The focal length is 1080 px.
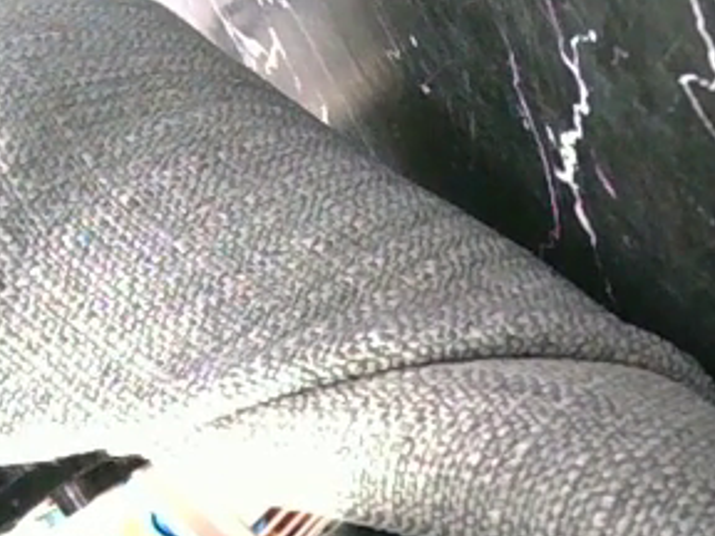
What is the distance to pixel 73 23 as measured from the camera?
0.14 m

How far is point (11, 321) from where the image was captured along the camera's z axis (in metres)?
0.12

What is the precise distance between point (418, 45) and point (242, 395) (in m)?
0.05

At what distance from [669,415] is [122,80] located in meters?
0.07

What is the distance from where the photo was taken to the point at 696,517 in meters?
0.08

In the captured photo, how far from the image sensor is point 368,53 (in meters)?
0.15

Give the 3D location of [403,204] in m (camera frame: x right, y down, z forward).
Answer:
(0.005, -0.007, 0.114)

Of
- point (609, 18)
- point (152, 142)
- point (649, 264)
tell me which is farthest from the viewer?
point (152, 142)

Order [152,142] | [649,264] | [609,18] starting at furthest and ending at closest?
1. [152,142]
2. [649,264]
3. [609,18]

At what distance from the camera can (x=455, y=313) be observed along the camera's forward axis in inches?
3.83

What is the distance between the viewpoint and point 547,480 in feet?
0.27

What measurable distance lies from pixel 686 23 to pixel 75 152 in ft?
0.24

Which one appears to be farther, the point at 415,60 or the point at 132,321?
the point at 415,60

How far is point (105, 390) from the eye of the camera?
11.1 cm

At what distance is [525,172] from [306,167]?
0.077 feet

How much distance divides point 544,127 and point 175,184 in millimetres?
39

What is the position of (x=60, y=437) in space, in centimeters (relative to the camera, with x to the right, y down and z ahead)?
(-2.9, 1.7, 11.4)

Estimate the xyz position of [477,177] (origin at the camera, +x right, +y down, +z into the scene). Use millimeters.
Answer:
(15, -11, 136)

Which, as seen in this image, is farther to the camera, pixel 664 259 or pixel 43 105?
pixel 43 105

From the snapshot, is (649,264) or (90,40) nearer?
(649,264)

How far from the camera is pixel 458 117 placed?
0.419 ft

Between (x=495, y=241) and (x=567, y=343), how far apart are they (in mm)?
18

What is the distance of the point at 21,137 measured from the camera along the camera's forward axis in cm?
12.0
